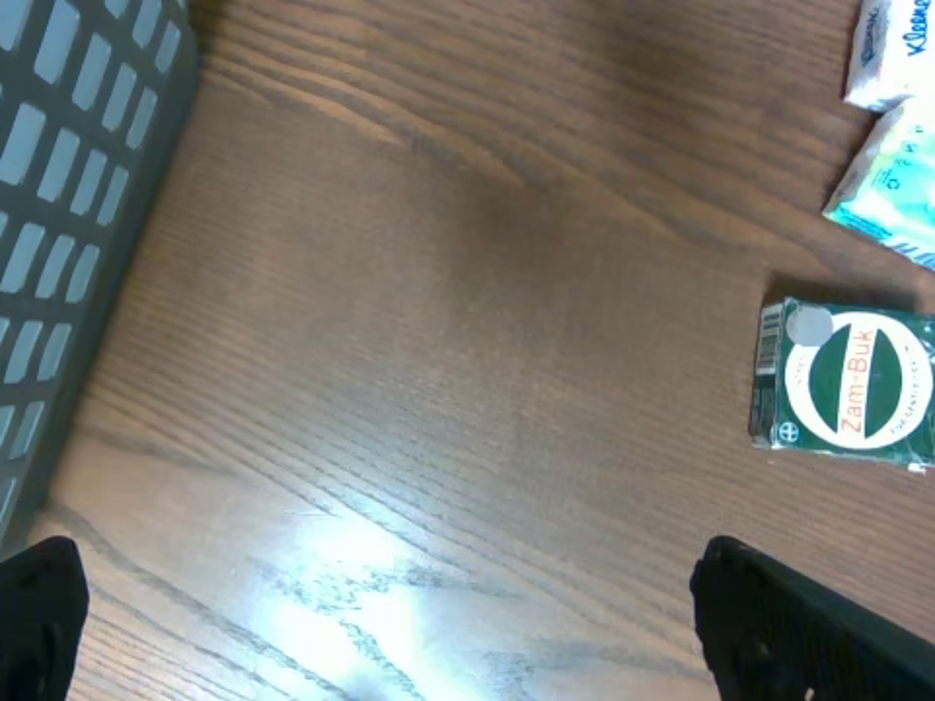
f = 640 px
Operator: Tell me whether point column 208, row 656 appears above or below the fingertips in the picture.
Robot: Below
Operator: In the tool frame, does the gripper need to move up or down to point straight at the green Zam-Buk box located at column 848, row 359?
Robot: Down
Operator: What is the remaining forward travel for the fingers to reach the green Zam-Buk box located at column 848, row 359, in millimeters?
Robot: Roughly 159 millimeters
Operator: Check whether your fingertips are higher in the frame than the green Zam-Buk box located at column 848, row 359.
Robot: No
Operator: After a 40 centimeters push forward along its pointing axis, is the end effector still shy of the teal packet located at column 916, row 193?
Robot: No
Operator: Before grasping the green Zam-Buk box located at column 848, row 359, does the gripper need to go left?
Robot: No
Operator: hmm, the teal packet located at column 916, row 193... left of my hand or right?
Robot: Right
